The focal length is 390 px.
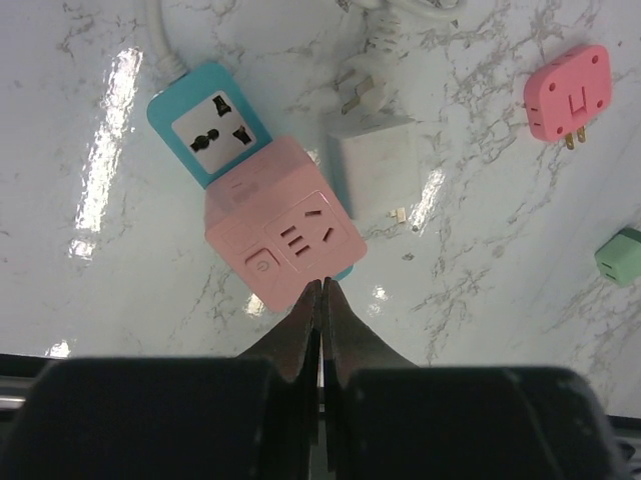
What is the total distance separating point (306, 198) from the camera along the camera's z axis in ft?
0.58

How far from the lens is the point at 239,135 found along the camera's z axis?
0.22 metres

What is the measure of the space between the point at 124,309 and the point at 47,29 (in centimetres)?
16.9

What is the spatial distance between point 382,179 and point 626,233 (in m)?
0.30

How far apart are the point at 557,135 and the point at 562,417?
0.33 m

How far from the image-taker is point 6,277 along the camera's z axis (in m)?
0.23

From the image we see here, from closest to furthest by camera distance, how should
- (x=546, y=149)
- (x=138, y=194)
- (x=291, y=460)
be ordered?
(x=291, y=460)
(x=138, y=194)
(x=546, y=149)

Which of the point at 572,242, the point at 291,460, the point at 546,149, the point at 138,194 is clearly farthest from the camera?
the point at 572,242

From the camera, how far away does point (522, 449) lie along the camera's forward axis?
30 millimetres

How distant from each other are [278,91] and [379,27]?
0.07m

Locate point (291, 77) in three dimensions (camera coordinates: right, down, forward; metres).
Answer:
(-0.021, -0.101, 0.242)

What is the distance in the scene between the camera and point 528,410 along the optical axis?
0.03 meters

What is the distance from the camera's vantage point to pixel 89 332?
0.867 ft

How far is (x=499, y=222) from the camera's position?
34.1 cm

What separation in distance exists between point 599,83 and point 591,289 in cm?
22.6

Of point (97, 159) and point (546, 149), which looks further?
point (546, 149)

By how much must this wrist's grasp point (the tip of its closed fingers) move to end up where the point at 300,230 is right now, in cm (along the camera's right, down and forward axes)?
(-1.0, -2.4, 3.3)

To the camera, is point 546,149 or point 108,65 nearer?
point 108,65

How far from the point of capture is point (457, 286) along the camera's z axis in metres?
0.35

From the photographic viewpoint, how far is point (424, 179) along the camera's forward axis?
0.30 meters

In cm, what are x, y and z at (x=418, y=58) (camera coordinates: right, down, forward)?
(6.1, -12.3, 26.2)

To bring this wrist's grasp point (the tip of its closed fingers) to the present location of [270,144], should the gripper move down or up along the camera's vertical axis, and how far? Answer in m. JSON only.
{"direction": "up", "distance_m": 0.071}

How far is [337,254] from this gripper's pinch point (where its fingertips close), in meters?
0.05

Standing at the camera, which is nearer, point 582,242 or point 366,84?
point 366,84

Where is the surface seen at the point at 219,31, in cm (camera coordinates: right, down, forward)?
(-6.0, -11.9, 22.0)

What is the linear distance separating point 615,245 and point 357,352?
0.42m

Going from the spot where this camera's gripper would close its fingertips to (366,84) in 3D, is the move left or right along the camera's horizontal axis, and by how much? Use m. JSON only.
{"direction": "right", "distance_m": 0.025}
